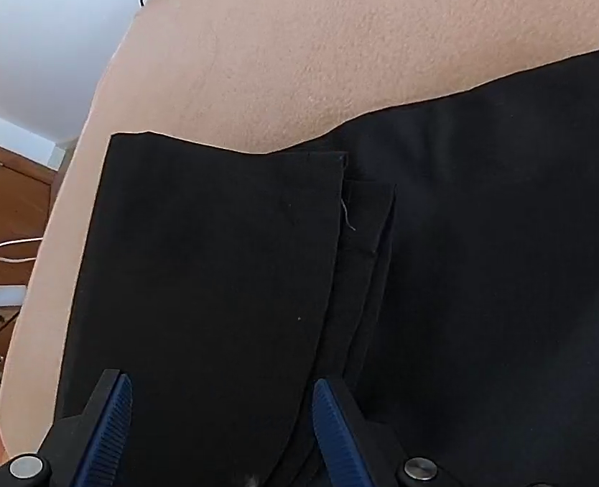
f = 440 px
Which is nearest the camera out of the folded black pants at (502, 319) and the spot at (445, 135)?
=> Closer: the folded black pants at (502, 319)
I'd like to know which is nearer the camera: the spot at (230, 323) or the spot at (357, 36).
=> The spot at (230, 323), by the look of it.
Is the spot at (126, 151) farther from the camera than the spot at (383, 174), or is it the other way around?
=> The spot at (126, 151) lies farther out.
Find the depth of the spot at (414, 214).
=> The depth is 5.6 inches.
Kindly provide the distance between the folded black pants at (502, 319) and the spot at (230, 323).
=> About 3.8 inches apart.
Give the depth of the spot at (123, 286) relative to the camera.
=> I'd say 6.7 inches.
